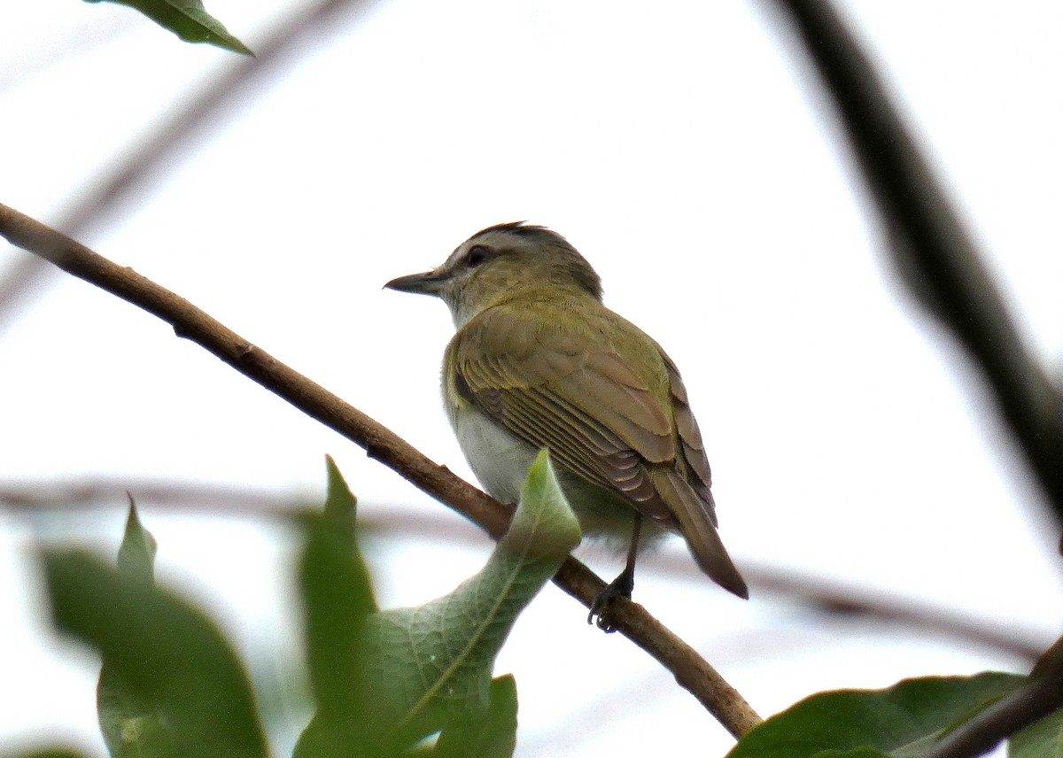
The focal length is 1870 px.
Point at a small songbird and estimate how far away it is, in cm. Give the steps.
Location: (570, 398)
Edges: (458, 248), (739, 595)
Size in pixels = √((739 - 458)² + (595 - 248)²) = 447 px
Real size ≈ 8.9 cm
Depth = focal length · real size / size in pixels = 1870 · 8.9 / 447 = 37.2 cm
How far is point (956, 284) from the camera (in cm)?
18.1
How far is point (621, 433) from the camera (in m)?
0.348
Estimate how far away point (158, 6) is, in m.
0.196
